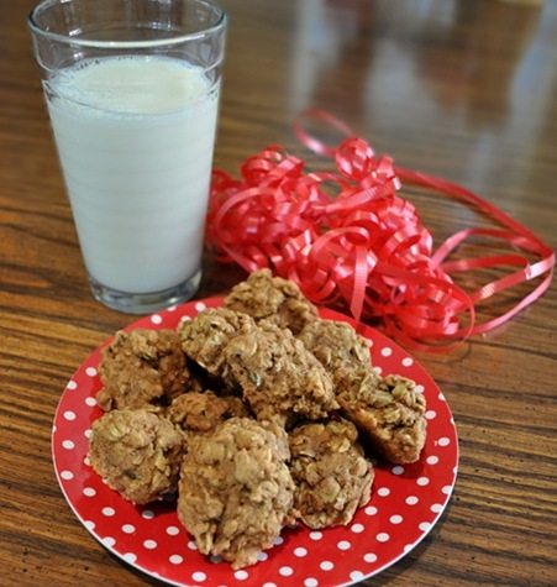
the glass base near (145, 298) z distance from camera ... 64.4 centimetres
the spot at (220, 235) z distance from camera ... 67.8 centimetres
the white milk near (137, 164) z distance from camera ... 59.0 centimetres
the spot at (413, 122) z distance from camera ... 86.1 centimetres
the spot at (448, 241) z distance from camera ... 70.3 centimetres
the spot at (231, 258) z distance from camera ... 68.1 centimetres
